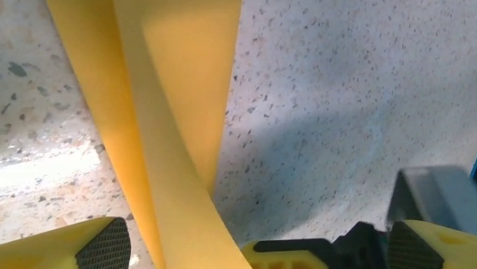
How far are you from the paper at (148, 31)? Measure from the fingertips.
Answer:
7.7 centimetres.
